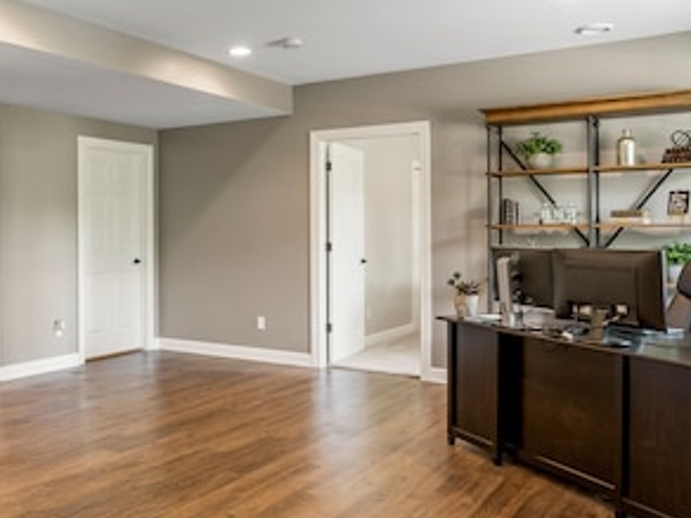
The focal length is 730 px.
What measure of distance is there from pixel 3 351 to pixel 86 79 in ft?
7.92

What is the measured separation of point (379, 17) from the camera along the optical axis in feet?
14.9

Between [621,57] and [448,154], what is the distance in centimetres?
130

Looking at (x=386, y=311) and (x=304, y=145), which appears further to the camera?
(x=386, y=311)

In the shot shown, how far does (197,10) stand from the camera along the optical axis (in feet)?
13.6

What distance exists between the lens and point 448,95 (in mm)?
6008

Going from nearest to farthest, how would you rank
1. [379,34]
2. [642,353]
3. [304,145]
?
1. [642,353]
2. [379,34]
3. [304,145]

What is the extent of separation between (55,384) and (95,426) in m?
1.34

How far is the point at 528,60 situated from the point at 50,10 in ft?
11.5

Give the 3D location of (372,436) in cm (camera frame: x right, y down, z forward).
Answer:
(13, 105, 453)

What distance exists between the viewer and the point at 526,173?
5572mm

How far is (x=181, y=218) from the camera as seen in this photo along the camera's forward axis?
23.4 feet

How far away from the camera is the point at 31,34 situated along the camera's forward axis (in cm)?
382

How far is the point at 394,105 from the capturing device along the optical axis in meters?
6.19

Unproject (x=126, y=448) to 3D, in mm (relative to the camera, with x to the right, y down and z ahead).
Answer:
(-1233, 1070, 4011)

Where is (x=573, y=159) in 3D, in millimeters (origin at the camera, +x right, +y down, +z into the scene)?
(1551, -715, 5677)

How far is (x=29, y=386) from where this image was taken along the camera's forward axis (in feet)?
17.7

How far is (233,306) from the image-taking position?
6941 millimetres

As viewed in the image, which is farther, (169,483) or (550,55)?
(550,55)

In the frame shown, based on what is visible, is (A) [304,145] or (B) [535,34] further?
(A) [304,145]

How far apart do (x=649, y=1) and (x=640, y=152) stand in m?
1.20

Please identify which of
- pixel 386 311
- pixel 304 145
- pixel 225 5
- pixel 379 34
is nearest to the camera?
pixel 225 5

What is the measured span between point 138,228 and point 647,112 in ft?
14.3
